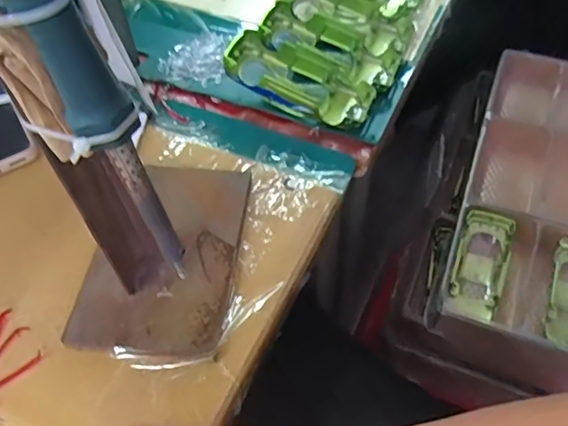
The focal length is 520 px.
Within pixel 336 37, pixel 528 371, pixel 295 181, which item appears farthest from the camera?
pixel 528 371

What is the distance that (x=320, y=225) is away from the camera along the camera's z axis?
0.39 metres

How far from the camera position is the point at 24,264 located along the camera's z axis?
14.66 inches

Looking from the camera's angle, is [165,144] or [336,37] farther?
[336,37]

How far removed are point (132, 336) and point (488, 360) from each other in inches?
15.60

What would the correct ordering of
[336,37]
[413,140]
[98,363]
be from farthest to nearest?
1. [413,140]
2. [336,37]
3. [98,363]

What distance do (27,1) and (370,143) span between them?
1.036ft

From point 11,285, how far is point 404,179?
1171 mm

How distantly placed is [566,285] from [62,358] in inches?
20.08

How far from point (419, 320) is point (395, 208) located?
87.4cm

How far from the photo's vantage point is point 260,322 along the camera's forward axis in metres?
0.34

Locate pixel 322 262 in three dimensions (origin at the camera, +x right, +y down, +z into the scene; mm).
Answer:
(35, 46, 475)

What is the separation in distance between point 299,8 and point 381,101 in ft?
0.49

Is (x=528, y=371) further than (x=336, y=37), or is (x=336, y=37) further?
(x=528, y=371)

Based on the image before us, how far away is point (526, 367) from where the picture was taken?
538mm

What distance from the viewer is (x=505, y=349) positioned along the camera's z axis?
523 mm

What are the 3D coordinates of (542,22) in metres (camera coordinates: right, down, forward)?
(0.574, -0.424, 1.147)

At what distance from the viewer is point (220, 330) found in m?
0.33

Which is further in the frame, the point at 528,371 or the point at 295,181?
the point at 528,371

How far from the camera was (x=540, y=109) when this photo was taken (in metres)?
0.73

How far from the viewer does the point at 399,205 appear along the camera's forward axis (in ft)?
4.63

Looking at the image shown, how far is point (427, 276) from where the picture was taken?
622 mm

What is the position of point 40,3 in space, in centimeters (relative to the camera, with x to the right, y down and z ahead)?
(-7.9, -6.8, 16.8)
